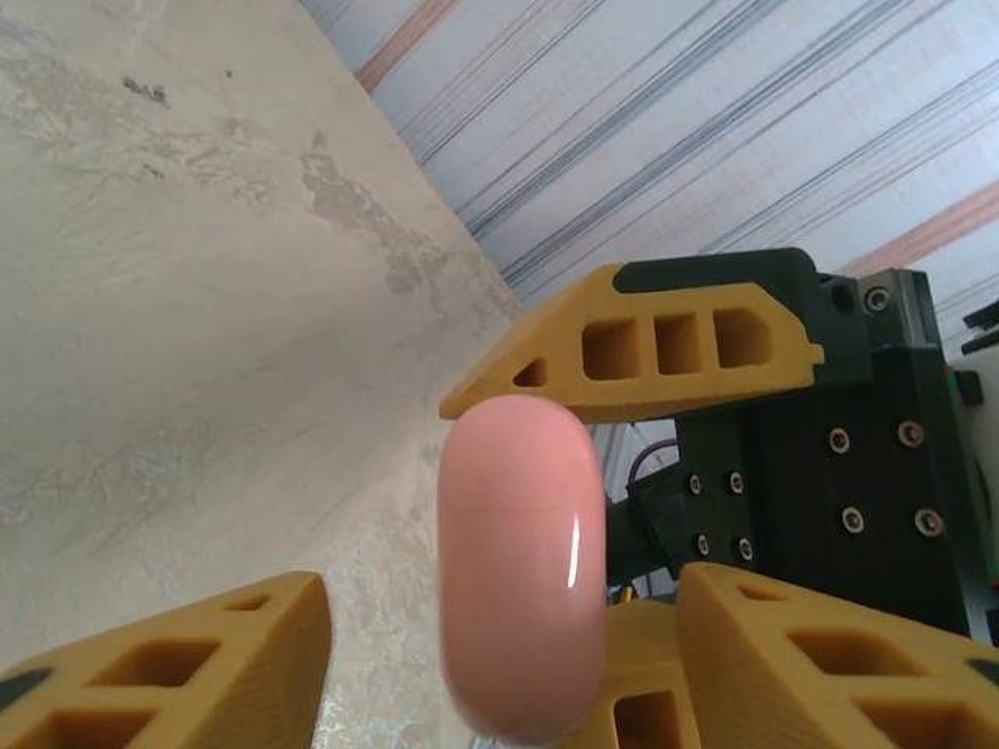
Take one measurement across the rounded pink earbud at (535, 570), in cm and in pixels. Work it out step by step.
Physical size ~ 2.4 cm
Edges: (439, 570), (604, 570)
Apparent size = 604 - 439 = 165 px
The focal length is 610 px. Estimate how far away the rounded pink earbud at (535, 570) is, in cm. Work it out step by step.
Depth = focal length * physical size / apparent size = 610 * 2.4 / 165 = 8.9 cm
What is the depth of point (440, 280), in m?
0.591
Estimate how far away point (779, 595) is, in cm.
7.9
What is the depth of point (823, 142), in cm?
63.7
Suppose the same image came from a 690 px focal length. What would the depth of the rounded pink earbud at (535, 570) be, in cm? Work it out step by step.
Depth = focal length * physical size / apparent size = 690 * 2.4 / 165 = 10.0 cm
